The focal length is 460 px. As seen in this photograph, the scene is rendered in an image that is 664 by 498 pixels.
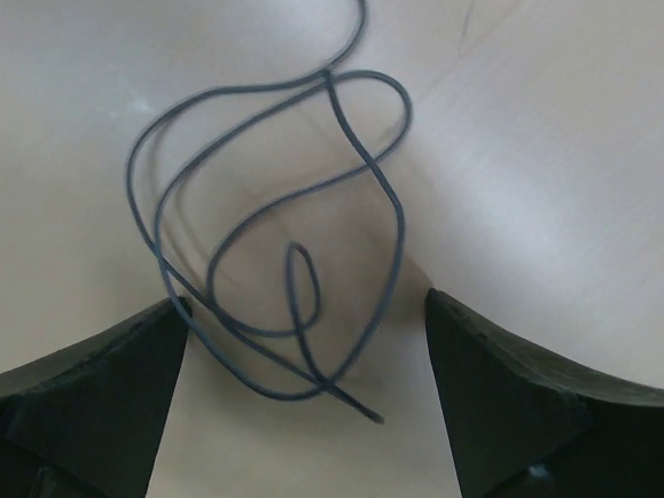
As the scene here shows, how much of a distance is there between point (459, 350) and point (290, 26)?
101mm

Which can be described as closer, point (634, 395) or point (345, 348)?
point (634, 395)

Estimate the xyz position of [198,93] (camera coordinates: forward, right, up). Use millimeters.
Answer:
(134, -40, 46)

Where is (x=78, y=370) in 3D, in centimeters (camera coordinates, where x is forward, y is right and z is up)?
(8.4, -4.8, -2.3)

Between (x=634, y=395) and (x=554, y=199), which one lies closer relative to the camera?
(x=634, y=395)

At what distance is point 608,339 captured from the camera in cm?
15.5

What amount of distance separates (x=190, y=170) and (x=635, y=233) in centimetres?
14.2

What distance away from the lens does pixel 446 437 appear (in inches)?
6.57

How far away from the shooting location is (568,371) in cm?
8.3

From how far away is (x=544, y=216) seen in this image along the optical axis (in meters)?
0.143

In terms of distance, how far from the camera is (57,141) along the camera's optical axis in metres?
0.139

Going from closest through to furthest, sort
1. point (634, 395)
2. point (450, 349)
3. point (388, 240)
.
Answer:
point (634, 395), point (450, 349), point (388, 240)

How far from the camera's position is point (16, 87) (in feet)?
0.441

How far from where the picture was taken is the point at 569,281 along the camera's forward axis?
0.490 ft

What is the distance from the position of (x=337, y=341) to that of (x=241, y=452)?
0.060 metres

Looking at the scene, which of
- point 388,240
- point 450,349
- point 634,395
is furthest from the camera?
point 388,240

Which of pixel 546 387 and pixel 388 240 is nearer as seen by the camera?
pixel 546 387

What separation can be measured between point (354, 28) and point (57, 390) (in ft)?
0.378

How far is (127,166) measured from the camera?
0.140 m

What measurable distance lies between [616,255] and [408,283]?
0.067 metres

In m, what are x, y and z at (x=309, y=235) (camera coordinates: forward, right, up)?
(0.146, -0.007, 0.004)

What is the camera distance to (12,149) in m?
0.140

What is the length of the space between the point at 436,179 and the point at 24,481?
0.122 metres
